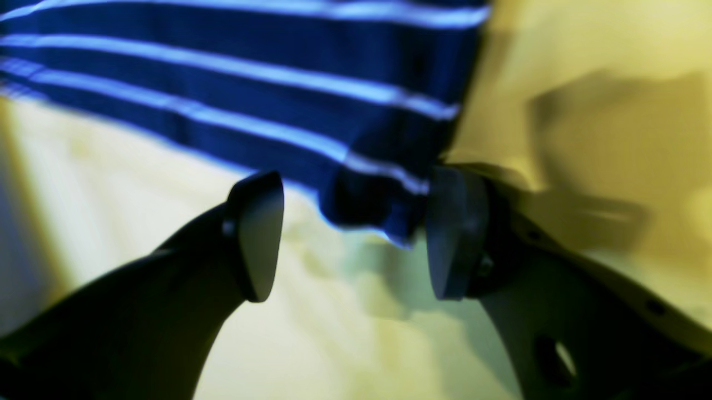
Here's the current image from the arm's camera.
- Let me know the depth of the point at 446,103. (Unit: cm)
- approximately 10.1 centimeters
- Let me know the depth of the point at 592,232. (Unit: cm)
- approximately 10.2 centimeters
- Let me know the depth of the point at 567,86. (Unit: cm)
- approximately 8.8 centimeters
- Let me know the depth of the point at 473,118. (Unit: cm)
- approximately 10.4 centimeters
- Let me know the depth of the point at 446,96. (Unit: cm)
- approximately 10.0 centimeters
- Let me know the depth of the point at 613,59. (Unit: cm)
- approximately 8.1 centimeters
